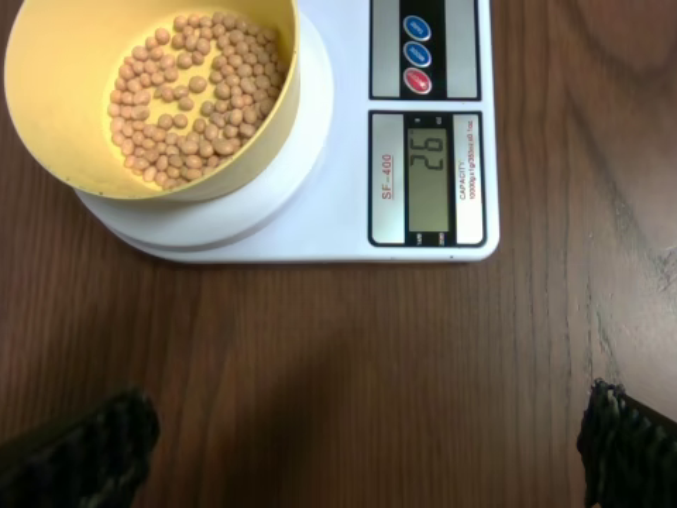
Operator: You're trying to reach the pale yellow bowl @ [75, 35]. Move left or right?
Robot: Left
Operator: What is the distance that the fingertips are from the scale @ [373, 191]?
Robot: About 5.5 in
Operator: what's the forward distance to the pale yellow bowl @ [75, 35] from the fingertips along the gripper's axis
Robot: About 5.9 in
